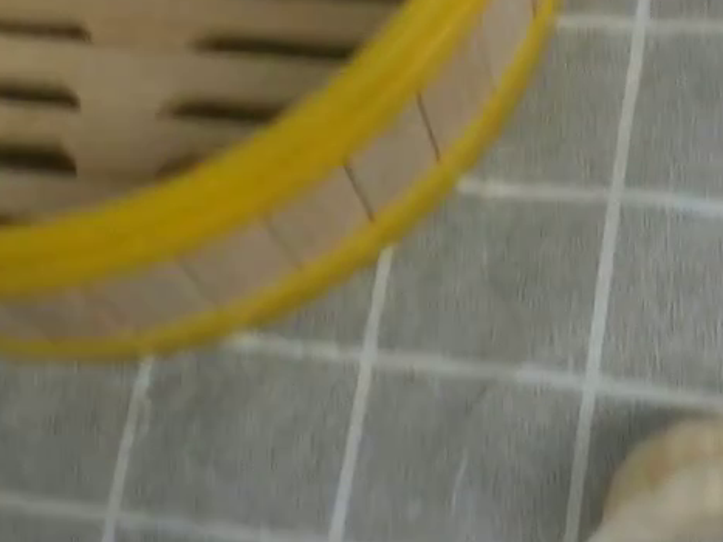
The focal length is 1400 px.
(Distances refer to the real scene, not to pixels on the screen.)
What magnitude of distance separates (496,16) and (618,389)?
0.080 metres

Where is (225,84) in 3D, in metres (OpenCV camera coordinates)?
(-0.028, -0.038, 0.294)

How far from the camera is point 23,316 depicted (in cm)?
27.9

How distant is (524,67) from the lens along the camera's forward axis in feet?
0.991

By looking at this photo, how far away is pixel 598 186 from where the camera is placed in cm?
30.1

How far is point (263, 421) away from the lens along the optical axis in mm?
301

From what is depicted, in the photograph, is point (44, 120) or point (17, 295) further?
point (44, 120)

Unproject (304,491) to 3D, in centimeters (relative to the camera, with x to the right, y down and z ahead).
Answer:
(-1.2, 4.6, 29.4)

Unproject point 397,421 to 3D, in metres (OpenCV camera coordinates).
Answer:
(0.007, 0.032, 0.295)

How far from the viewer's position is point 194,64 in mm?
296

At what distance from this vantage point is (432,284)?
302 millimetres

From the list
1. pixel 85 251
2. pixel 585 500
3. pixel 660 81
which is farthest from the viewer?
pixel 660 81

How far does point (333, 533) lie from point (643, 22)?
13.1cm

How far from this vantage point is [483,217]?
30.4cm

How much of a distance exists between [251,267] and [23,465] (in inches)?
2.87

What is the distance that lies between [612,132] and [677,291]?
39 millimetres

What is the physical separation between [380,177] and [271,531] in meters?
0.078

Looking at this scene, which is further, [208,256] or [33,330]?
[33,330]

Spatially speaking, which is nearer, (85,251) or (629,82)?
(85,251)

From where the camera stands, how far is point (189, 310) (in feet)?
0.951

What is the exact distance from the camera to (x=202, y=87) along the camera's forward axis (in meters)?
0.295

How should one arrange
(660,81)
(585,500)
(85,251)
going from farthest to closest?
(660,81), (585,500), (85,251)

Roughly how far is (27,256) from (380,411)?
8.4 centimetres
